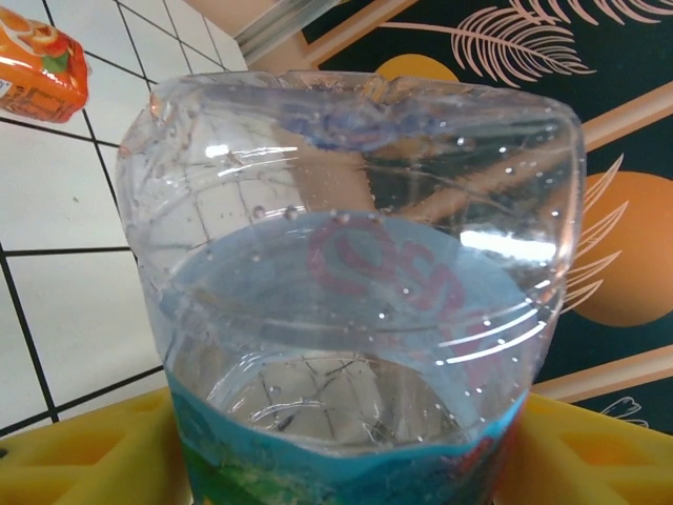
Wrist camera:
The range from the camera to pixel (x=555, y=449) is six centimetres.
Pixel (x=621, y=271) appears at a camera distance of sixty-one centimetres.
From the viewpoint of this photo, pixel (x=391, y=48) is seventy-two centimetres away.
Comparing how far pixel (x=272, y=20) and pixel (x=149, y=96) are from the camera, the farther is pixel (x=272, y=20).
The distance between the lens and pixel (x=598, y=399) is sixty-four centimetres.
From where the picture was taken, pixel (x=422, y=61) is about seventy centimetres away.
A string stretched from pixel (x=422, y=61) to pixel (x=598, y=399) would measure sixty-one centimetres.
